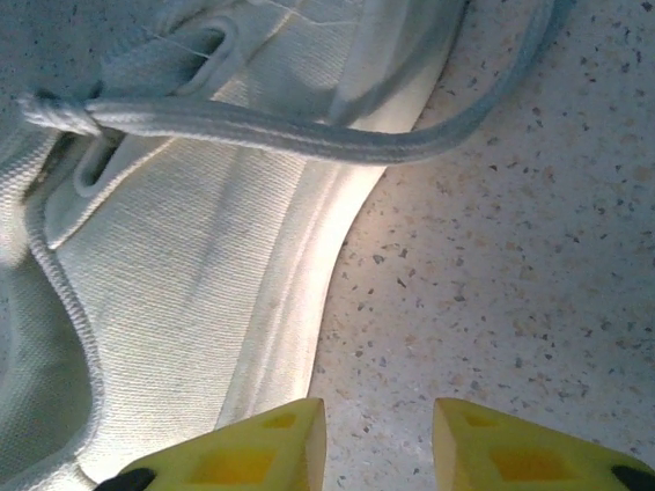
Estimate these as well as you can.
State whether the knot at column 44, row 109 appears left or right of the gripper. Measured against the claw, the knot at column 44, row 109 lies left.
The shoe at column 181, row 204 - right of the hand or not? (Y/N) N
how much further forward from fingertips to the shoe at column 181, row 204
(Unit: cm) For the fingertips to be even with the shoe at column 181, row 204, the arm must advance 3.9 cm.
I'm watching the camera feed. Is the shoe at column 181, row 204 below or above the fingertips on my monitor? The shoe at column 181, row 204 appears above the fingertips in the image.
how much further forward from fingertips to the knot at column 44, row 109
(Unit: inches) The forward distance from the fingertips along the gripper's axis to the knot at column 44, row 109 is 1.4 in.
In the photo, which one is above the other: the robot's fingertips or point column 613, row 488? The robot's fingertips appear above point column 613, row 488 in the photo.
